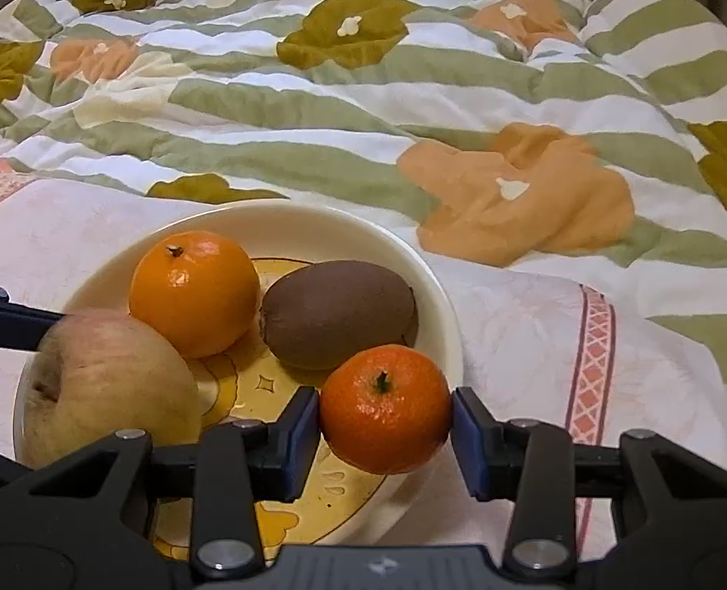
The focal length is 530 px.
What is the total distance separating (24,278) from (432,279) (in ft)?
0.889

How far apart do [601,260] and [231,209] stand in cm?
38.9

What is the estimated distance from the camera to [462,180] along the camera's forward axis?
0.600 m

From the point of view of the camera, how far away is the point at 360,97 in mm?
740

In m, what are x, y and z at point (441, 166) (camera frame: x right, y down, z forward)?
(0.092, -0.152, 0.619)

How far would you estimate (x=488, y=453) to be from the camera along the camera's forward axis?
0.101m

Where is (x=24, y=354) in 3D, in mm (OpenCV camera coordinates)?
(-198, 37, 266)

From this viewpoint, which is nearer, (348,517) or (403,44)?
(348,517)

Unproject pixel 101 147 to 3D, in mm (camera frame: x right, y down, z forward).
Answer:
(-437, -240, 792)

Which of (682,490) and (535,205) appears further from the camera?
(535,205)

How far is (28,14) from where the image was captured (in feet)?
3.466

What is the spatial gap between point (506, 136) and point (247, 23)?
61.0 cm

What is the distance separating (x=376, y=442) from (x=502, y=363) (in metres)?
0.121

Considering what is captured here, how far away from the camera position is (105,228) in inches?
13.17

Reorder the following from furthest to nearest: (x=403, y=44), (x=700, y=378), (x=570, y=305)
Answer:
1. (x=403, y=44)
2. (x=570, y=305)
3. (x=700, y=378)

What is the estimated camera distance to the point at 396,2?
0.836 metres

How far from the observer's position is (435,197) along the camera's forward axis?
58.5 centimetres

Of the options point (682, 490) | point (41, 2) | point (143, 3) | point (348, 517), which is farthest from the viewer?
point (143, 3)

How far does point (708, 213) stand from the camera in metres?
0.513

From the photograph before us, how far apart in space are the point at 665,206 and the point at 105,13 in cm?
137.2

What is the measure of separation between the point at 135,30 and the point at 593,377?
1244mm

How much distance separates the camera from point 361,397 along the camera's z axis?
13.0 centimetres
